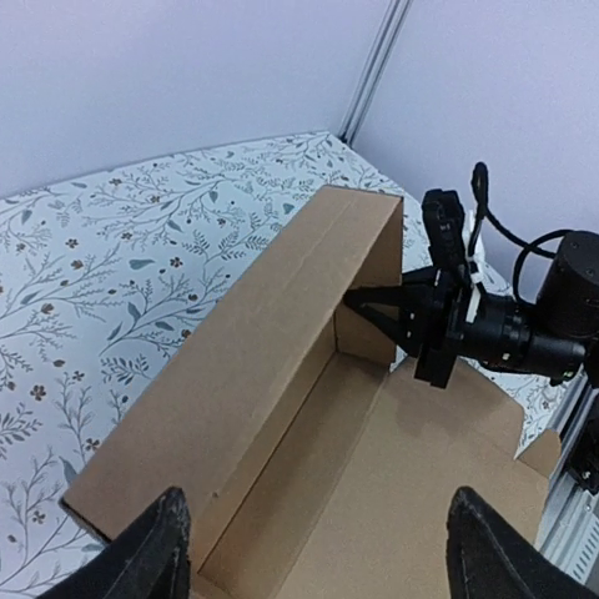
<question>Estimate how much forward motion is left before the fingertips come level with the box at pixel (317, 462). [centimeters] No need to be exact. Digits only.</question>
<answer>18</answer>
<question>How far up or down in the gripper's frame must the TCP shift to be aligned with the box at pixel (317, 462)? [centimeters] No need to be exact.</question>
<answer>18 down</answer>
